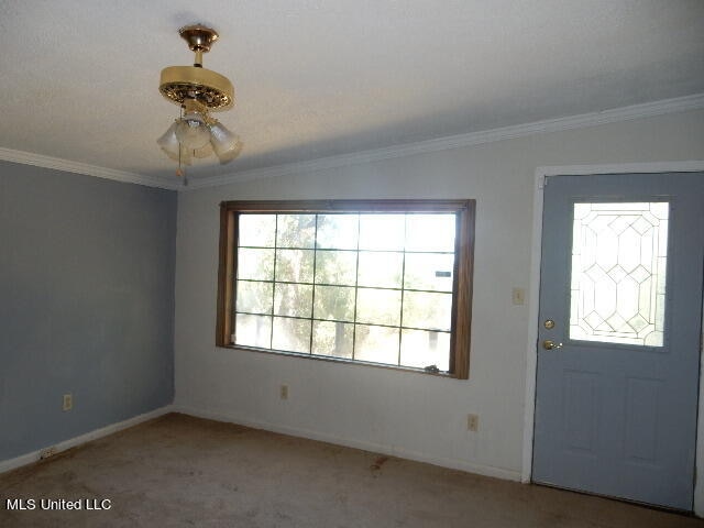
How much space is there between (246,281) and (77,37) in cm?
267

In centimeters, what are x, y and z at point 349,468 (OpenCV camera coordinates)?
(-2, 137, 337)

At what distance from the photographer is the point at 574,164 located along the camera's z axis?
3.12 meters

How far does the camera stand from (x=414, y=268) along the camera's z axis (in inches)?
143

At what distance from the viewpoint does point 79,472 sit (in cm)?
317

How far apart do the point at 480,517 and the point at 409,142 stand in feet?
7.75

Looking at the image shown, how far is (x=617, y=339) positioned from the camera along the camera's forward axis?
118 inches

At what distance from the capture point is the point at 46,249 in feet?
11.0

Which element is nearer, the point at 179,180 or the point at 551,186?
the point at 551,186

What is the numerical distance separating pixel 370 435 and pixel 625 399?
1697mm

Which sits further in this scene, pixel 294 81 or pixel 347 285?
pixel 347 285

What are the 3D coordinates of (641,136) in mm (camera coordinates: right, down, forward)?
(1711, -750, 2971)

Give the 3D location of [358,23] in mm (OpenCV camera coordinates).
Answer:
(21, -829, 1735)

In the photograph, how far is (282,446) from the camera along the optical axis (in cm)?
371

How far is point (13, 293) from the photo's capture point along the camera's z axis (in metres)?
3.15

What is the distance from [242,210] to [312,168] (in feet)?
2.39

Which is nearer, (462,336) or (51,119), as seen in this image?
(51,119)

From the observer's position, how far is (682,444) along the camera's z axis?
288 cm

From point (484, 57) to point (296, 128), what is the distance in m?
1.24

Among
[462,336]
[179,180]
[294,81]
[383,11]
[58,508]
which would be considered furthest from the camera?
[179,180]

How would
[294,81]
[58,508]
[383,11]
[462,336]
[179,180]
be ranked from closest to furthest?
1. [383,11]
2. [294,81]
3. [58,508]
4. [462,336]
5. [179,180]

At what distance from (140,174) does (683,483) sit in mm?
4183

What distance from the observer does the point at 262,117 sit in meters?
2.71
